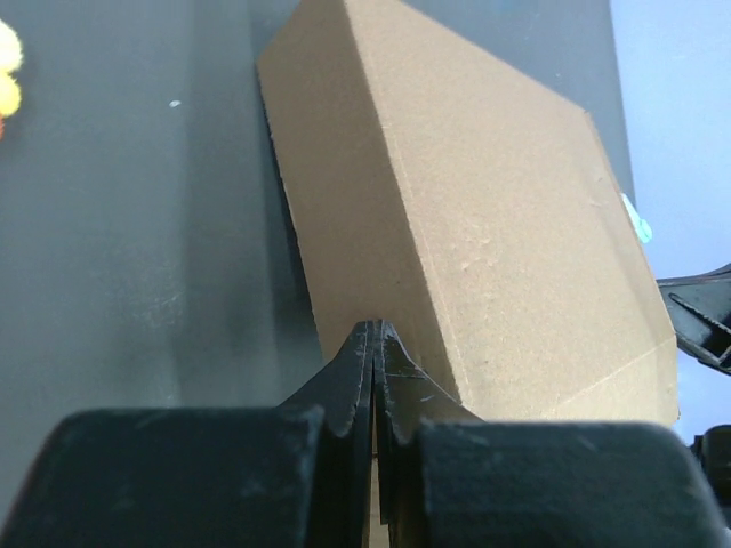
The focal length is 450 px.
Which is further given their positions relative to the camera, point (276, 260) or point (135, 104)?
point (276, 260)

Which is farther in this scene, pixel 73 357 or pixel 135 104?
pixel 135 104

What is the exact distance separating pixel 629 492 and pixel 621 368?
0.782 feet

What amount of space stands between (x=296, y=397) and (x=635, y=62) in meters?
0.84

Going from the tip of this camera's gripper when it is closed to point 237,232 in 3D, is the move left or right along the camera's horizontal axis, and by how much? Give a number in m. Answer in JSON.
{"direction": "left", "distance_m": 0.059}

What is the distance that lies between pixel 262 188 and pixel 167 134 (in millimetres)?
45

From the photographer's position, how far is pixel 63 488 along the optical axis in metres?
0.03

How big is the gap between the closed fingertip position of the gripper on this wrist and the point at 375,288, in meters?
0.02

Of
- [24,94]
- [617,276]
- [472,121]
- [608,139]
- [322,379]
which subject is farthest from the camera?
[608,139]

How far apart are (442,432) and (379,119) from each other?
0.451 ft

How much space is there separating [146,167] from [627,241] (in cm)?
29.9

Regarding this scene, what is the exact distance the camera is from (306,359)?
0.696ft

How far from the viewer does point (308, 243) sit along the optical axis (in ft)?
0.60

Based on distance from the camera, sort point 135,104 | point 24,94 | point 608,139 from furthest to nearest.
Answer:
1. point 608,139
2. point 135,104
3. point 24,94

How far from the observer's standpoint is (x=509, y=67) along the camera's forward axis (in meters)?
0.25

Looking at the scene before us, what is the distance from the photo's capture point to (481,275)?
0.17m

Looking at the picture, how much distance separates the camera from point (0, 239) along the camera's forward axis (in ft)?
0.44

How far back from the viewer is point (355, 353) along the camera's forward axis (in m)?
0.11

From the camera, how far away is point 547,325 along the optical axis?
19.1 centimetres

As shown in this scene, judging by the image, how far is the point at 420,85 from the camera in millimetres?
180

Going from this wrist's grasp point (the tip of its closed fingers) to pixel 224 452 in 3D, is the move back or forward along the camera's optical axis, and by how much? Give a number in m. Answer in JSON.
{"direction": "back", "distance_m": 0.117}

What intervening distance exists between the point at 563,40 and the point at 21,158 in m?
0.55

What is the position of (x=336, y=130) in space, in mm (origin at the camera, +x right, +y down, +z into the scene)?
(-13, -55, 169)

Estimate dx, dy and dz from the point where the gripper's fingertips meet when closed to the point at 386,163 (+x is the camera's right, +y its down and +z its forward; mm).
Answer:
(4, -57, 3)

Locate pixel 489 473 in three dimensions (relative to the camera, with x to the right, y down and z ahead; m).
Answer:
(0.008, 0.014, 0.031)

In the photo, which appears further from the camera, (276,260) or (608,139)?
(608,139)

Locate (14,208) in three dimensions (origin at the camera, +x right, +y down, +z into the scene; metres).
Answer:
(-0.111, -0.021, 0.137)
